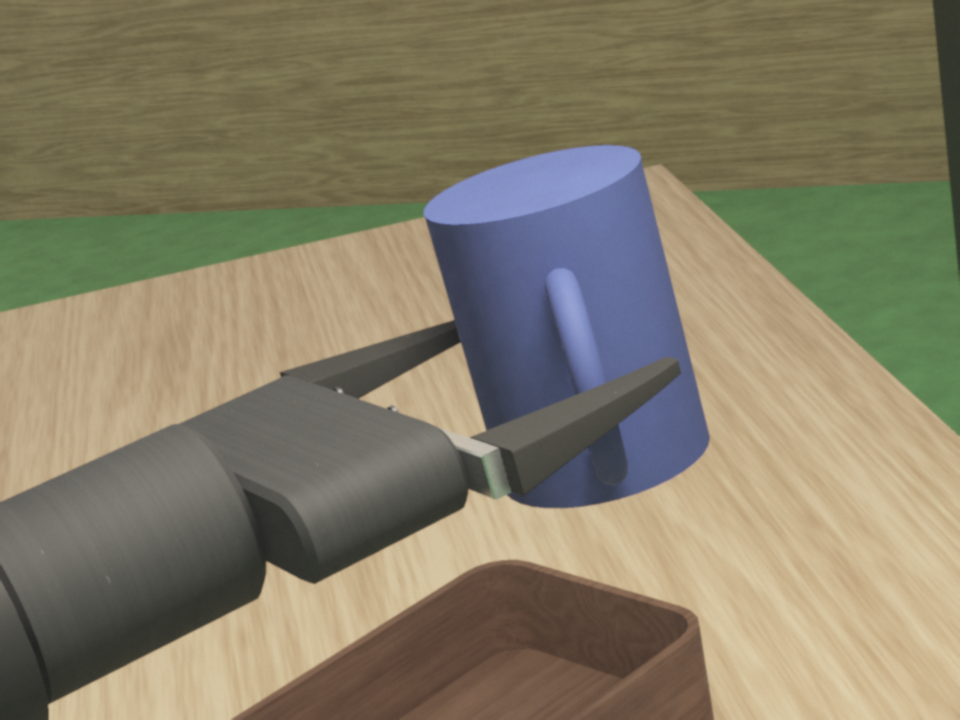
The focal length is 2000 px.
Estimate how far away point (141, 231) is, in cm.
421.9
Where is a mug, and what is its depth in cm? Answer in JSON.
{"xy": [563, 279], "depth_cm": 58.6}
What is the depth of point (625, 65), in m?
3.747
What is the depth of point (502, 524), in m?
1.193
